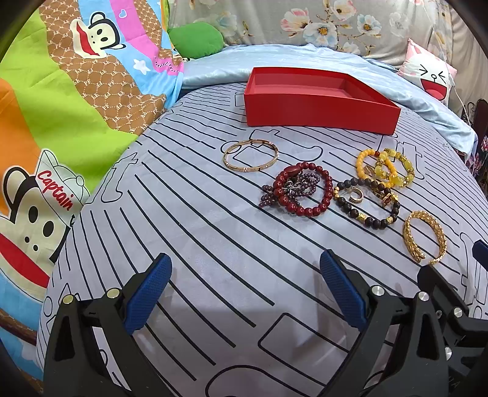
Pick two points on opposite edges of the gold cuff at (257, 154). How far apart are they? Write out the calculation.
Real span ≈ 6.4 cm
Opposite edges: (222, 157), (278, 153)
Apparent span = √((278 - 222)² + (157 - 153)²) = 56 px
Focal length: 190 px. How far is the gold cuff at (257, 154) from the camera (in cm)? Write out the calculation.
Distance from the camera = focal length × real span / apparent span = 190 × 6.4 / 56 = 21.7 cm
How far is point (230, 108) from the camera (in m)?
0.31
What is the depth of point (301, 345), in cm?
8.5
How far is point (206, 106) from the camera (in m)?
0.33
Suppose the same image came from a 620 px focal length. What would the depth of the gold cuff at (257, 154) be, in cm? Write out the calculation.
Distance from the camera = focal length × real span / apparent span = 620 × 6.4 / 56 = 70.9 cm
